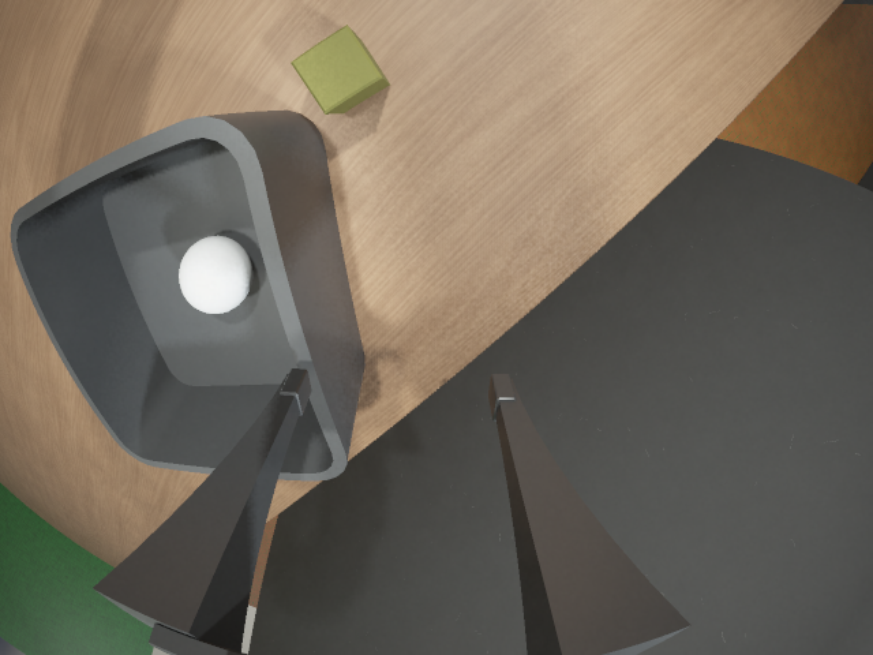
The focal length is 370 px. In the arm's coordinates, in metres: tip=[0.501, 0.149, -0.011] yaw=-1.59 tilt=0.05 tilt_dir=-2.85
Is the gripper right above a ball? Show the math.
Ball: at (216, 274)
Where the gripper would land: (407, 281)
Offset right in the picture ≈ -0.093 m
Offset up in the picture ≈ 0.024 m
Picture right, in the arm's axes = (cos(yaw), sin(yaw)) = (cos(-1.59), sin(-1.59)) = (-0.019, -1.000)
Picture up, in the arm's axes = (-sin(yaw), cos(yaw)) = (1.000, -0.019)
Move = offset right · picture right + offset up · picture up = -0.093 · (-0.019, -1.000) + 0.024 · (1.000, -0.019) = (0.026, 0.093) m
Target = tip + move = (0.501, 0.149) + (0.026, 0.093) = (0.527, 0.242) m
Length of the move = √(0.026² + 0.093²) = 0.097 m
Lined up (within 0.02 m)? 0.097 ≥ 0.02, so no
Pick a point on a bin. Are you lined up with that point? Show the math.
Bin: at (142, 318)
Where the gripper would land: (407, 281)
Offset right in the picture ≈ -0.198 m
Offset up in the picture ≈ -0.024 m
Picture right, in the arm's axes = (cos(yaw), sin(yaw)) = (cos(-1.59), sin(-1.59)) = (-0.019, -1.000)
Picture up, in the arm's axes = (-sin(yaw), cos(yaw)) = (1.000, -0.019)
Move = offset right · picture right + offset up · picture up = -0.198 · (-0.019, -1.000) + (-0.024) · (1.000, -0.019) = (-0.020, 0.198) m
Target = tip + move = (0.501, 0.149) + (-0.020, 0.198) = (0.481, 0.347) m
Length of the move = √((-0.020)² + 0.198²) = 0.199 m
Lined up (within 0.02 m)? 0.199 ≥ 0.02, so no
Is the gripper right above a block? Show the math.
Block: at (340, 71)
Where the gripper would land: (407, 281)
Offset right in the picture ≈ -0.025 m
Offset up in the picture ≈ 0.112 m
Picture right, in the arm's axes = (cos(yaw), sin(yaw)) = (cos(-1.59), sin(-1.59)) = (-0.019, -1.000)
Picture up, in the arm's axes = (-sin(yaw), cos(yaw)) = (1.000, -0.019)
Move = offset right · picture right + offset up · picture up = -0.025 · (-0.019, -1.000) + 0.112 · (1.000, -0.019) = (0.112, 0.023) m
Target = tip + move = (0.501, 0.149) + (0.112, 0.023) = (0.613, 0.172) m
Length of the move = √(0.112² + 0.023²) = 0.114 m
Lined up (within 0.02 m)? 0.114 ≥ 0.02, so no
